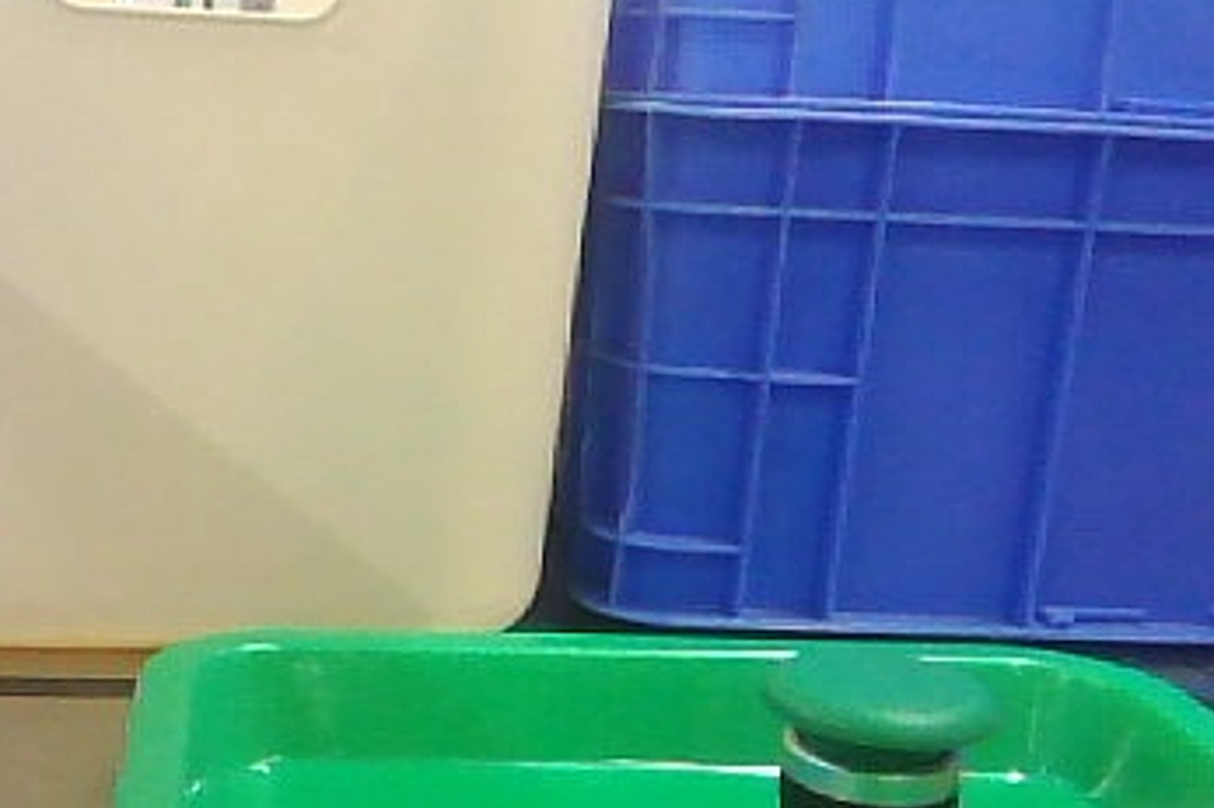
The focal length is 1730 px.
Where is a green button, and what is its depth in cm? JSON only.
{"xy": [876, 697], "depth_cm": 27.9}
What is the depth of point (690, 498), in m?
0.54
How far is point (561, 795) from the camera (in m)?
0.43
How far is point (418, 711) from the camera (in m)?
0.44
